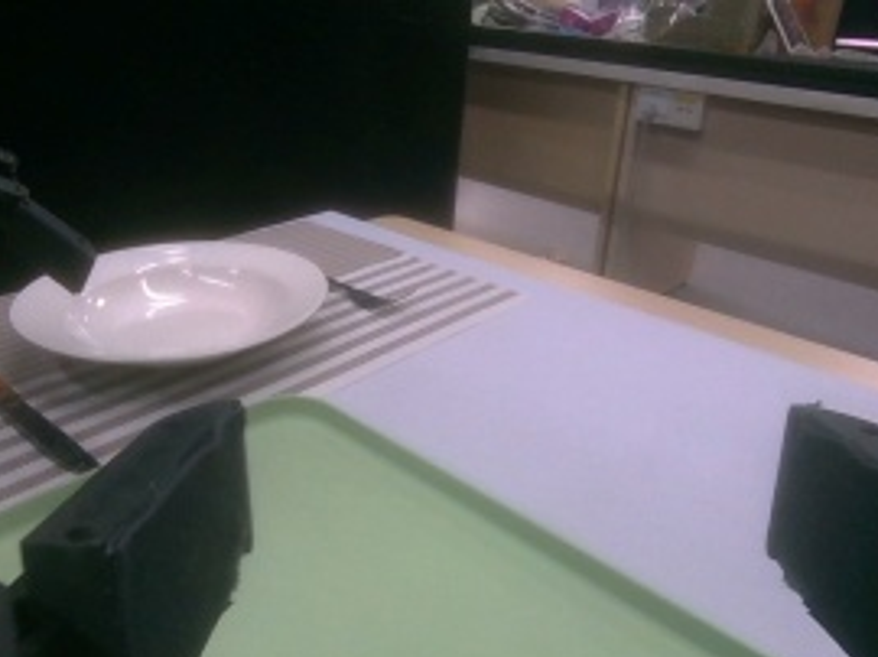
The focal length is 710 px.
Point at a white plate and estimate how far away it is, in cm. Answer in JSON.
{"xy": [170, 300], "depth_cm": 54.9}
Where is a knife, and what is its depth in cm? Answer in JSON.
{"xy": [24, 414], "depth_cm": 42.0}
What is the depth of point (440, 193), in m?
1.05
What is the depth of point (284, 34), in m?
0.79
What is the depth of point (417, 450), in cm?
41.2
